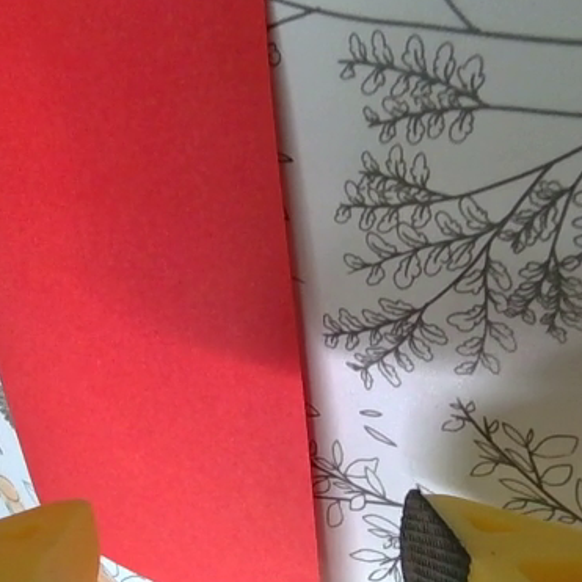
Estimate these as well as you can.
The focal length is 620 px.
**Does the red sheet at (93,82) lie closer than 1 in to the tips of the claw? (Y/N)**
N

